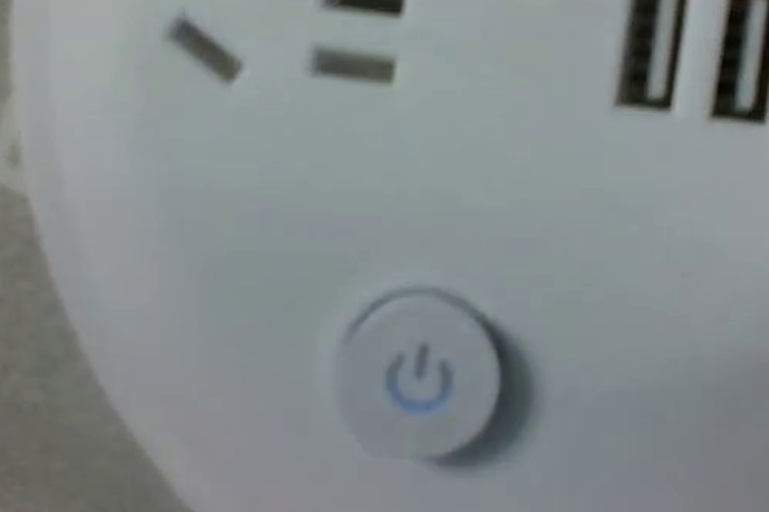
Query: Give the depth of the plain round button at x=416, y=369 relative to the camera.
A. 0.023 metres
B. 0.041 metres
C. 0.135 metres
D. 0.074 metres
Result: C. 0.135 metres
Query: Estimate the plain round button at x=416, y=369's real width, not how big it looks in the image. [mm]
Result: 16 millimetres
